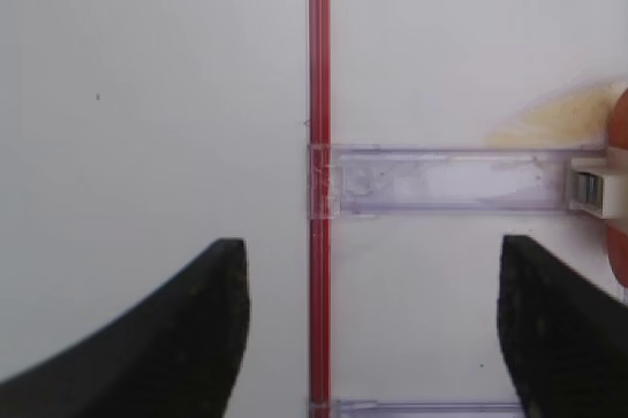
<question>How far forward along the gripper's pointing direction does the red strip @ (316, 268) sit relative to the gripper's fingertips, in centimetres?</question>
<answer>15.4 centimetres.</answer>
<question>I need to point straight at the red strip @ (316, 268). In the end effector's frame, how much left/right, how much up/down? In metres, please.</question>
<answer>0.028 metres left, 0.100 metres down.</answer>
